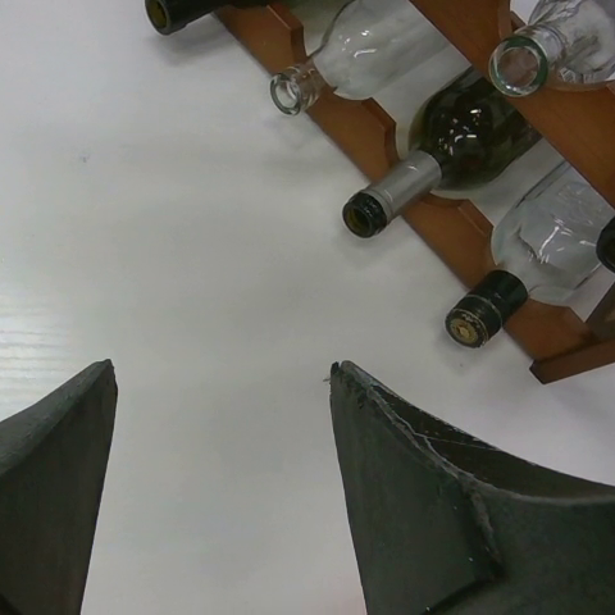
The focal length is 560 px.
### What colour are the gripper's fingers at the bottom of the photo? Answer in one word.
Black

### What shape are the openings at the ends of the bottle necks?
Round, like circles

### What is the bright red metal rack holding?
The rack is brown wood, and it holds bottles

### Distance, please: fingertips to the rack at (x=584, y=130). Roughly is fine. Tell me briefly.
Something like 25 cm.

